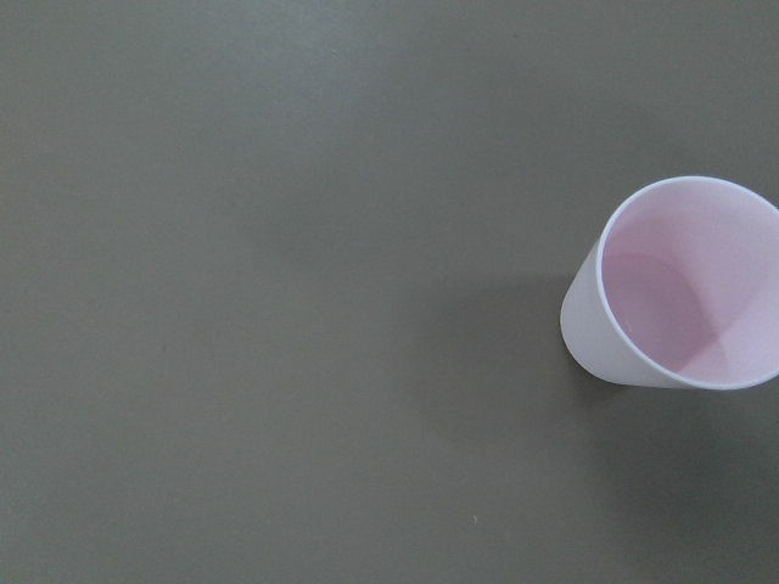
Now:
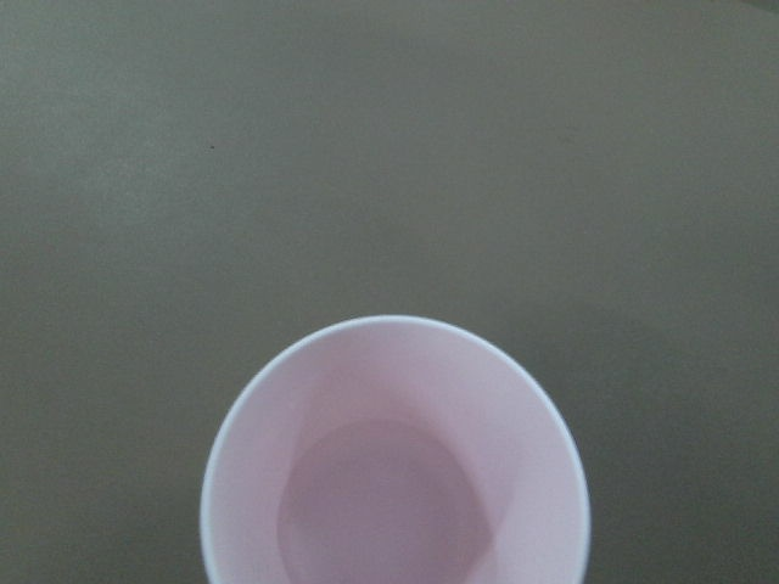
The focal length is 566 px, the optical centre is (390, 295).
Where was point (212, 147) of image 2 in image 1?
[513, 36]
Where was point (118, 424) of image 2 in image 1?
[449, 231]
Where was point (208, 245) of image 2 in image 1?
[510, 114]
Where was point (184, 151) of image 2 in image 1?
[492, 37]
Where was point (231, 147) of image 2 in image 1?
[528, 37]
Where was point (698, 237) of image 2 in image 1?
out of view
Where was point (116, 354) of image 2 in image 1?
[446, 185]
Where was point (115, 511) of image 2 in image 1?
[449, 285]
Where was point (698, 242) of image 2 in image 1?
out of view
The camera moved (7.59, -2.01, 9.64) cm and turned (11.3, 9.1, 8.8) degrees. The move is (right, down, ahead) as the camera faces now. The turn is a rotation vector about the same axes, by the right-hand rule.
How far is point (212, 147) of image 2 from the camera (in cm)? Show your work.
In image 1: (513, 36)
Lens distortion: small
Without the rotation = (513, 36) rotated by (-11.3, -9.1, -8.8) degrees = (387, 156)
Shift in x = 387 - 212 = 175 px
Pixels from centre = 387 - 390 = -3 px
Depth = (focal length · move right - pixels from centre · move ahead) / shift = (566 · 7.59 - (-3) · 9.64) / 175 = (4295.94 - (-28.92)) / 175 = 4324.86 / 175 = 24.7 cm
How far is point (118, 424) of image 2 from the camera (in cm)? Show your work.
In image 1: (449, 231)
Lens distortion: small
Without the rotation = (449, 231) rotated by (-11.3, -9.1, -8.8) degrees = (357, 342)
Shift in x = 357 - 118 = 239 px
Pixels from centre = 357 - 390 = -33 px
Depth = (focal length · move right - pixels from centre · move ahead) / shift = (566 · 7.59 - (-33) · 9.64) / 239 = (4295.94 - (-318.12)) / 239 = 4614.06 / 239 = 19.3 cm
